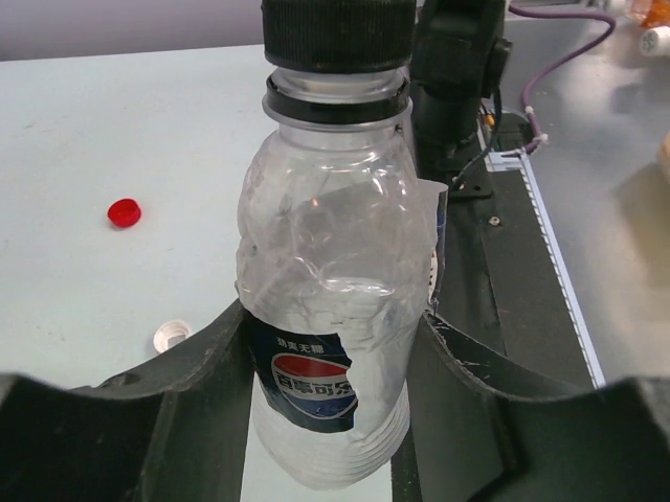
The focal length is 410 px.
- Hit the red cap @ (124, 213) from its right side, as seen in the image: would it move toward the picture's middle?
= no
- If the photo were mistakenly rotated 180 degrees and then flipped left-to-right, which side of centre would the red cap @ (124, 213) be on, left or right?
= left
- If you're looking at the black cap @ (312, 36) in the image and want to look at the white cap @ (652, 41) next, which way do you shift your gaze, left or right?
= right
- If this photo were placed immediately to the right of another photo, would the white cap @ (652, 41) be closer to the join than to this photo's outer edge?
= no
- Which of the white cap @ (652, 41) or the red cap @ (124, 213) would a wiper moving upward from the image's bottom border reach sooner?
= the red cap
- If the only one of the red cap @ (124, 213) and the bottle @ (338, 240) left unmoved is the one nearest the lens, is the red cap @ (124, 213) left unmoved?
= no
